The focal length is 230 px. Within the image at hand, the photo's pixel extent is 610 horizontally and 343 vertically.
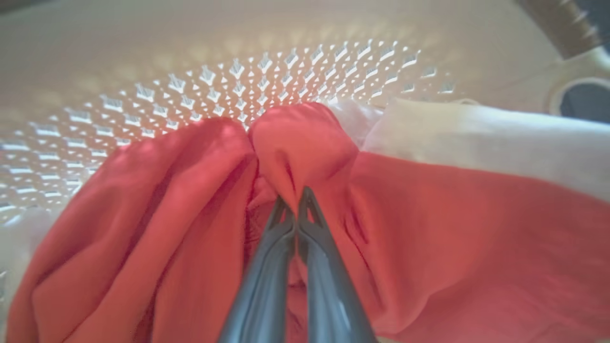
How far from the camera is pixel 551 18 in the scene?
0.225 meters

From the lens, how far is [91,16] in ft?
0.612
